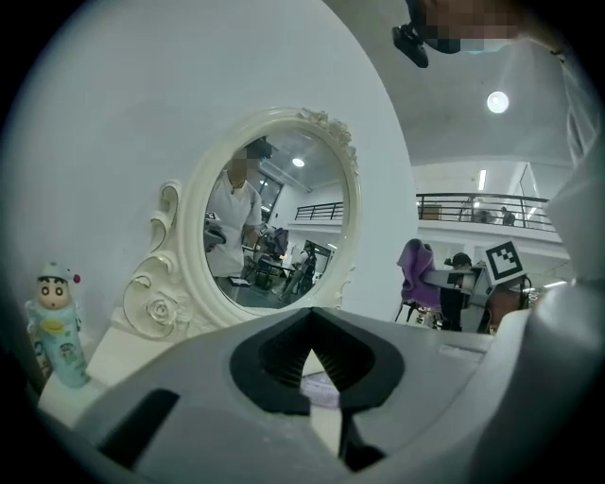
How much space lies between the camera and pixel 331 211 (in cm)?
51.1

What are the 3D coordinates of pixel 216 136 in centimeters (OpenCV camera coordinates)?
(-18.0, -21.1, 22.5)

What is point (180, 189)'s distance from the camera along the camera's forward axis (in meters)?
0.20

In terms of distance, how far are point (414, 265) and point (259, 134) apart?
1.477ft

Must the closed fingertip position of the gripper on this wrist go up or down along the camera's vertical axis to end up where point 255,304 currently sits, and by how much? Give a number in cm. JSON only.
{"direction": "down", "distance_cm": 12.4}

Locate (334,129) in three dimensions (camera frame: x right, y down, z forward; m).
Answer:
(0.091, -0.356, 0.389)

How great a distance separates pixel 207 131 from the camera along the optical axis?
21.2 centimetres

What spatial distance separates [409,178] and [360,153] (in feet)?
3.40

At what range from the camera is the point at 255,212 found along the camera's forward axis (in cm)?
34.8

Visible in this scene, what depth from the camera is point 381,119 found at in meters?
0.68

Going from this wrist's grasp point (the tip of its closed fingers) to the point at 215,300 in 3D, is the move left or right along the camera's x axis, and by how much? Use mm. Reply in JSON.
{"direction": "left", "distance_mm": 200}

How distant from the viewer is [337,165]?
0.49 meters

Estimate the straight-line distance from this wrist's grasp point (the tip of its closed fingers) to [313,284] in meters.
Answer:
0.40

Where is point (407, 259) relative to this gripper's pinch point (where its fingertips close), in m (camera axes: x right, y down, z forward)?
(0.191, -0.016, 0.133)

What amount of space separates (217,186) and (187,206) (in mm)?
80

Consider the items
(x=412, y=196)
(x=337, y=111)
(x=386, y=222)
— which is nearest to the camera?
(x=337, y=111)

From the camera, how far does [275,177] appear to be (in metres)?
0.37

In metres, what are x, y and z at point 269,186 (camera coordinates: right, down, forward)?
(-0.096, -0.144, 0.363)

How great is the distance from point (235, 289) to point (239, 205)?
206 mm

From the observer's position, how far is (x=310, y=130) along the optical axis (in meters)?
0.37

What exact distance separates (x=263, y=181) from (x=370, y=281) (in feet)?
2.21

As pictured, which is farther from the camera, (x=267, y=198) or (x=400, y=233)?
(x=400, y=233)

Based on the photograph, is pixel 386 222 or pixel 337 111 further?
pixel 386 222

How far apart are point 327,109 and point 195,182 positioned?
466mm

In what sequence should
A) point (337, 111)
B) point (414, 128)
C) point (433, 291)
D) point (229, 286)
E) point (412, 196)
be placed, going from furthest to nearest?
point (414, 128), point (412, 196), point (337, 111), point (229, 286), point (433, 291)

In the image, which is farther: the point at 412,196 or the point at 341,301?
the point at 412,196

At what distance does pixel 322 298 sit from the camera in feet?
1.57
